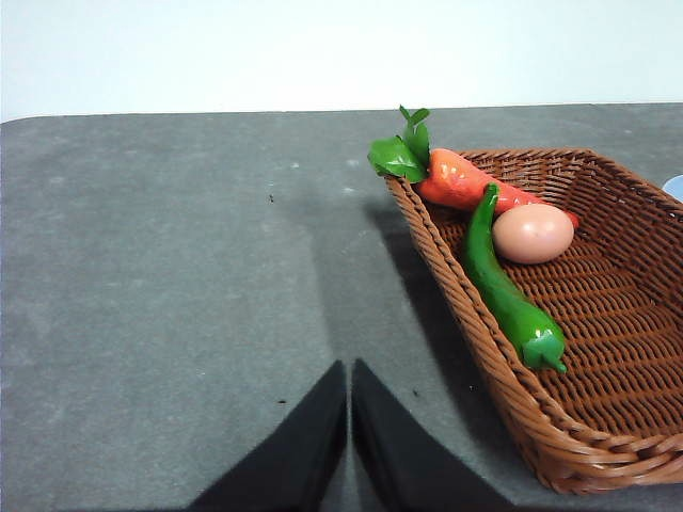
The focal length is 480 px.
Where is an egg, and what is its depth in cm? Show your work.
Position in the image: (531, 234)
Endpoints: (493, 238), (573, 229)
Span in pixels = √((573 − 493)² + (238 − 229)²) = 81 px
Actual span ≈ 5.7 cm
Distance = focal length × actual span ÷ span in pixels = 480 × 5.7 ÷ 81 = 33.8 cm
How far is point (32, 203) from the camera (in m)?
0.46
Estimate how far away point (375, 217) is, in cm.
45.8
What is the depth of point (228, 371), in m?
0.29
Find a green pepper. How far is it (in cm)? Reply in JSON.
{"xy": [537, 338], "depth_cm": 25.0}
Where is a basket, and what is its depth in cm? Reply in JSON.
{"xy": [632, 411], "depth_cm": 25.7}
